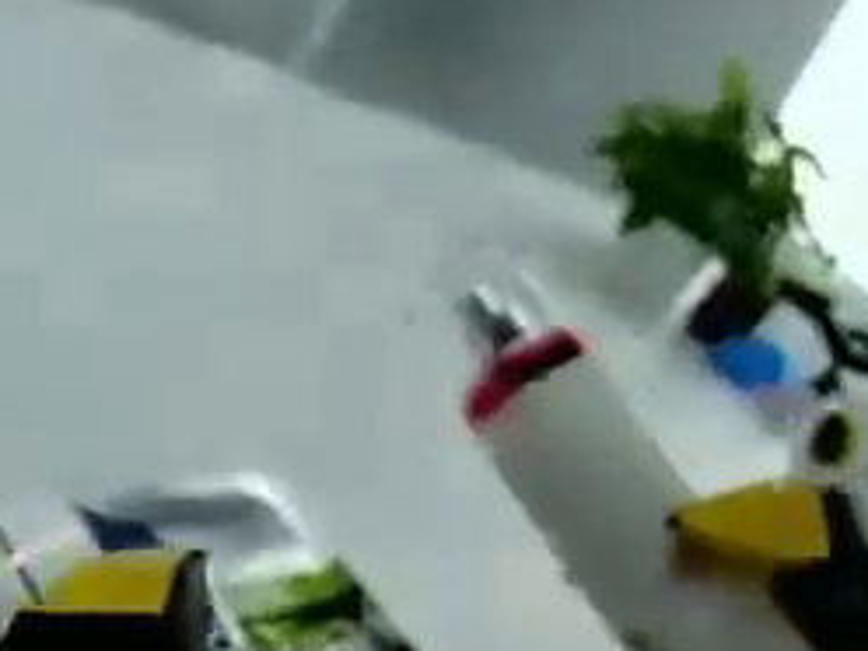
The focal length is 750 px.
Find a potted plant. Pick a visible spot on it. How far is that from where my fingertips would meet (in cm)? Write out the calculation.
Where the fingertips would meet: at (496, 521), depth ≈ 12.4 cm
Potted plant: at (712, 176), depth ≈ 105.2 cm
Ahead = object depth - fingertip depth = 105.2 - 12.4 = 92.8 cm
Right of the fingertips ≈ 29.4 cm
Down from the fingertips ≈ -13.5 cm
Distance = √(ahead² + right² + down²) = √(92.8² + 29.4² + (-13.5)²) = 98.3 cm
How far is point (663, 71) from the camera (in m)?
2.637
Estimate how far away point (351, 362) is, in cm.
49.8
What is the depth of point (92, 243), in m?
0.429
